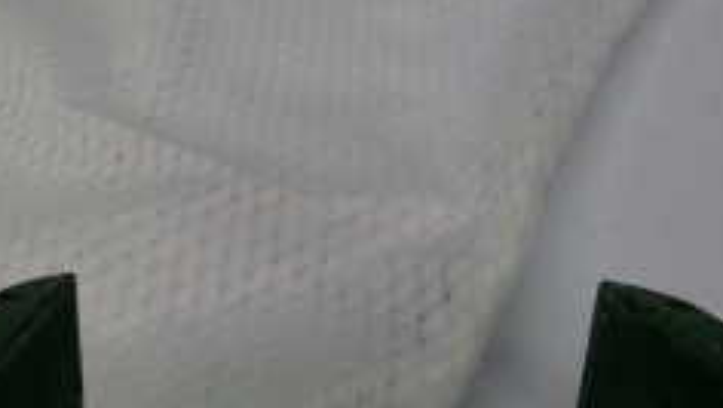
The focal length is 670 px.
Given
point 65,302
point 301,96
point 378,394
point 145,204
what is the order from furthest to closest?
point 301,96
point 145,204
point 378,394
point 65,302

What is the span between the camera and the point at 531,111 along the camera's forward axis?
0.691 ft

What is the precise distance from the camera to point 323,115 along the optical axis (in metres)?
0.208

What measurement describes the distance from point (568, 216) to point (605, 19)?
83 millimetres

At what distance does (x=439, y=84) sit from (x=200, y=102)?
7.5cm

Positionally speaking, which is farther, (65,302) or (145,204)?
(145,204)

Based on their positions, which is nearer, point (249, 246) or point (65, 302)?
point (65, 302)

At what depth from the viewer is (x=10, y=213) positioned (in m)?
0.178

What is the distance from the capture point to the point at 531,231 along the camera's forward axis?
0.599ft

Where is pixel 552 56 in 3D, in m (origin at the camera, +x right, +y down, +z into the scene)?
(0.059, -0.046, 0.225)

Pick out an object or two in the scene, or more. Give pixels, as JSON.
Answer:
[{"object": "mesh", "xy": [231, 204]}]

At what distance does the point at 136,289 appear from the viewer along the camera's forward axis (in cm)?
16.5

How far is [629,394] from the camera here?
3.52 inches

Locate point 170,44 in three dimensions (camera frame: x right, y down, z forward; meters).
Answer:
(-0.065, -0.054, 0.224)

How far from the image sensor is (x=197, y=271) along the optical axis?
16.9 cm

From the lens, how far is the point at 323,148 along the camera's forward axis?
199mm

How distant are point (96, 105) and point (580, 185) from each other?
0.479ft

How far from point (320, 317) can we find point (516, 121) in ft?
0.290
